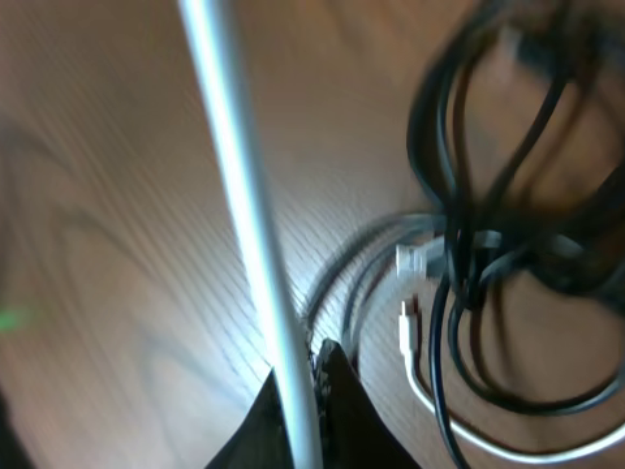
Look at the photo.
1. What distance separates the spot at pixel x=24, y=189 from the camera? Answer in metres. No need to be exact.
0.32 m
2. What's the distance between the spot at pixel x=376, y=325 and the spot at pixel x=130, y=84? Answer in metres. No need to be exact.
0.22 m
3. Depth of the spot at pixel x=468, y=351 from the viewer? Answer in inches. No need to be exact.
8 in
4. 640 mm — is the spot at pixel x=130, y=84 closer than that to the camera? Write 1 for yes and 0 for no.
1
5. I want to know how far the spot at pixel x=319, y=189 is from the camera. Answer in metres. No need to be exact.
0.22 m
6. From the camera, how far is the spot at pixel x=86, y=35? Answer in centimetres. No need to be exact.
29 cm
